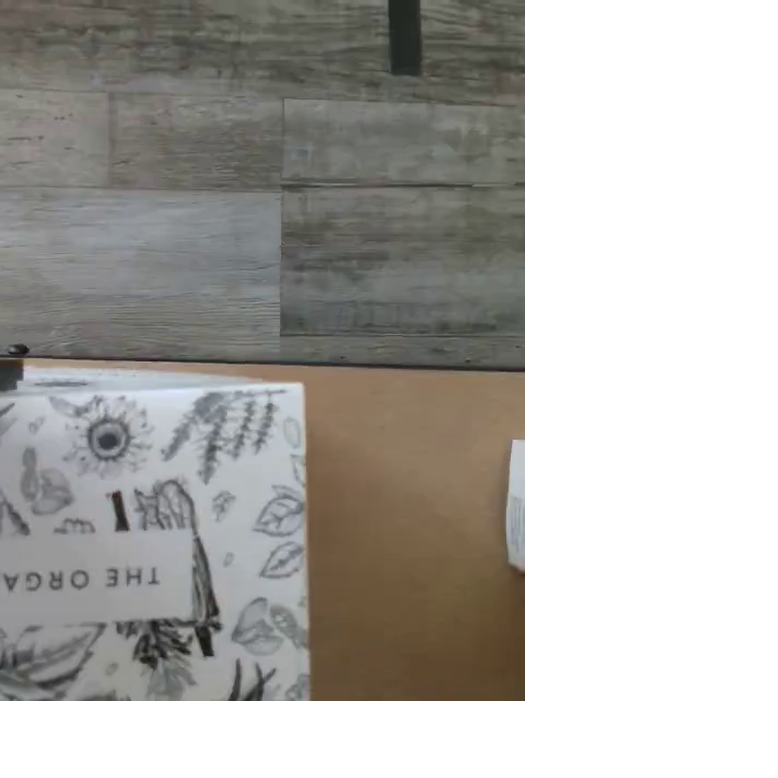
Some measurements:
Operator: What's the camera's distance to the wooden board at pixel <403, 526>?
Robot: 30.8 centimeters
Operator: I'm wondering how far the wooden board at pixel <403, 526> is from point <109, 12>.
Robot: 31.6 centimeters
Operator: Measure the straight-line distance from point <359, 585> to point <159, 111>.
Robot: 27.2 centimeters
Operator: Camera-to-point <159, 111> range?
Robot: 37.3 centimeters
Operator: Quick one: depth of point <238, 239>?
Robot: 37.7 centimeters
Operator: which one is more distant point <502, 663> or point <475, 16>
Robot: point <475, 16>
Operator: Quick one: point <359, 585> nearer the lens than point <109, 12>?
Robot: yes
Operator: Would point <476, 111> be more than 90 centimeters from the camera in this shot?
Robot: no
